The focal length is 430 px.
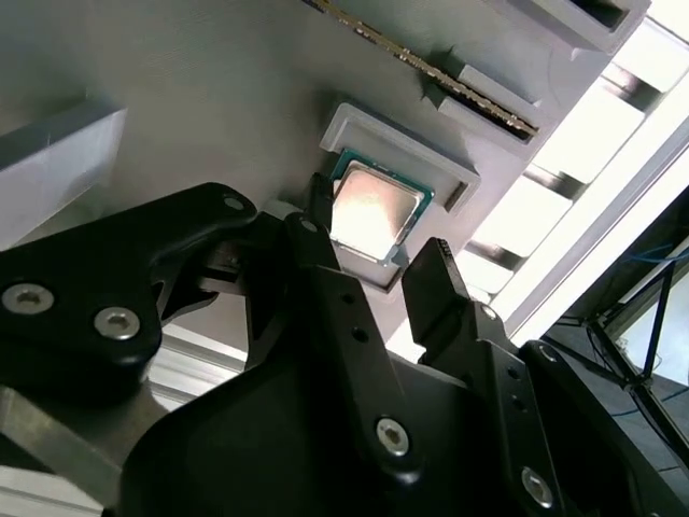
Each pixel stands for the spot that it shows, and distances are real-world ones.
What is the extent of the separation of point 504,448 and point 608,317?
1.27m

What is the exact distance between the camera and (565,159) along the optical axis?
167 millimetres

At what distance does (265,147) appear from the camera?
0.16m

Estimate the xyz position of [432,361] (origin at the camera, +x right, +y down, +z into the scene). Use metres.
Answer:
(0.024, 0.029, 0.117)

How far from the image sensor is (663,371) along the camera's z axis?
48.85 inches

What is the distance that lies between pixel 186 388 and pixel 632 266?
4.139 ft

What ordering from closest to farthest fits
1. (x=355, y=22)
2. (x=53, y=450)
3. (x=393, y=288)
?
(x=53, y=450)
(x=355, y=22)
(x=393, y=288)

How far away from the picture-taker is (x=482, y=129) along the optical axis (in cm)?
13.3

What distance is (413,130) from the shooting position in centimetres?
15.5

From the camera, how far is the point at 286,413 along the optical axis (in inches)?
2.65

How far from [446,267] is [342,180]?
0.05 metres

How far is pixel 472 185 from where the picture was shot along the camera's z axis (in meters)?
0.15

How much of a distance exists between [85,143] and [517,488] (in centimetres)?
15.4

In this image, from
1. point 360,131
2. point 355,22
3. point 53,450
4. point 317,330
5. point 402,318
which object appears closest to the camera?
point 53,450

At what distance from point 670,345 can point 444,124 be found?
1386 millimetres

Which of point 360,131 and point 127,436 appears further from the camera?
point 360,131

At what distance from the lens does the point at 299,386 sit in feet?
0.24

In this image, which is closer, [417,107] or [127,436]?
[127,436]

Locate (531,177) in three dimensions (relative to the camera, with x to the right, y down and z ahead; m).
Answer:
(0.076, -0.032, 0.172)

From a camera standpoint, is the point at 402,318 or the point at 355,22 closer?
the point at 355,22

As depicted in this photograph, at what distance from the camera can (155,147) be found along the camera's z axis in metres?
0.16

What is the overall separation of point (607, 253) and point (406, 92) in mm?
119

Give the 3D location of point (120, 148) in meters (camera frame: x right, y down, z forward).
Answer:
(-0.085, -0.041, 0.161)
